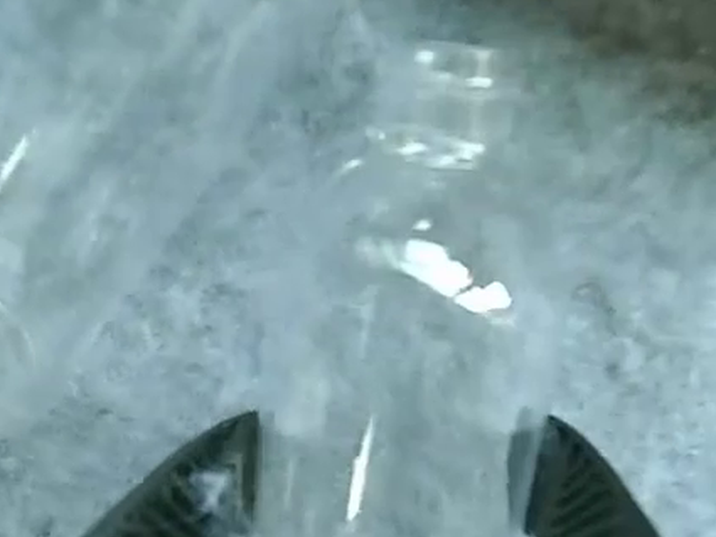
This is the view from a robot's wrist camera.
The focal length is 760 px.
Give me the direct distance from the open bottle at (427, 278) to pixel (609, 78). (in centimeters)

~4.1 centimeters

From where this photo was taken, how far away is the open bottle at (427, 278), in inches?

~4.9 inches

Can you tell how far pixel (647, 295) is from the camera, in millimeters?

~123 millimeters

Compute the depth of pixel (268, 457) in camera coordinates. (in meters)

~0.127 meters

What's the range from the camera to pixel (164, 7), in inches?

~4.7 inches

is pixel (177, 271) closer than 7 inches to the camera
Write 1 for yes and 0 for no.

1

